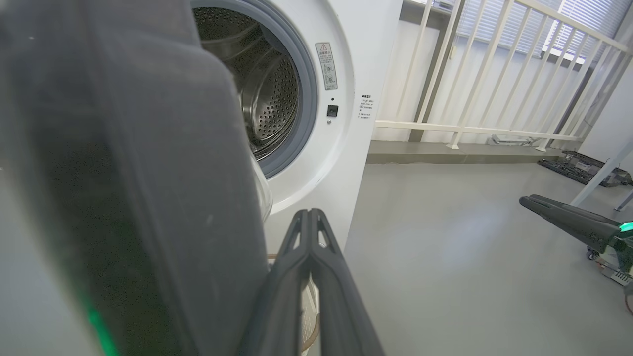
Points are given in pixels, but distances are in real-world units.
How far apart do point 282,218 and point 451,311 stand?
19.31 inches

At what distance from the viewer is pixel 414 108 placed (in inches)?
55.93

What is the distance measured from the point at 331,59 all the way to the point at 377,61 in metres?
0.082

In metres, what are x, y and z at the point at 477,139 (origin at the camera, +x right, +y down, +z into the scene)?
(1.063, -0.225, 1.593)

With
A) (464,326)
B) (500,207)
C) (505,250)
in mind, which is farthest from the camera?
(500,207)

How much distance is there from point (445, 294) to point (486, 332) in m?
0.116

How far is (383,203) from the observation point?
3.357ft

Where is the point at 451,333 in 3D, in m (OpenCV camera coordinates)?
(0.319, 0.373, 0.562)

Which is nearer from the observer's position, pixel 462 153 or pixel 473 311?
pixel 473 311

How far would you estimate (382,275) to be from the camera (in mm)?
690

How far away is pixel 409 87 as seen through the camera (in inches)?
53.28

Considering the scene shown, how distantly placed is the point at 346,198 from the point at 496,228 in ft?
2.540

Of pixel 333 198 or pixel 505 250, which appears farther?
pixel 505 250

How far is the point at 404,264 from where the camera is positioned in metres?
0.736

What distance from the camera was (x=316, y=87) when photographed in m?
0.443

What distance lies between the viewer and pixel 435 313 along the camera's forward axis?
0.603m

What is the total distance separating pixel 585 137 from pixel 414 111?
1391mm

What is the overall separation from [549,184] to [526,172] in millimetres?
160

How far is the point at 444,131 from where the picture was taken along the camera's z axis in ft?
5.029

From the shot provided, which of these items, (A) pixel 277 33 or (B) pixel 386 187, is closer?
(A) pixel 277 33

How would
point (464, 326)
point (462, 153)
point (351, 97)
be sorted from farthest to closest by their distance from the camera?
point (462, 153) > point (464, 326) > point (351, 97)

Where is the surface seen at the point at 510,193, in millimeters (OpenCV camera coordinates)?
(1013, 104, 1251)

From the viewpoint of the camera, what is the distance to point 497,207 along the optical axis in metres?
1.111
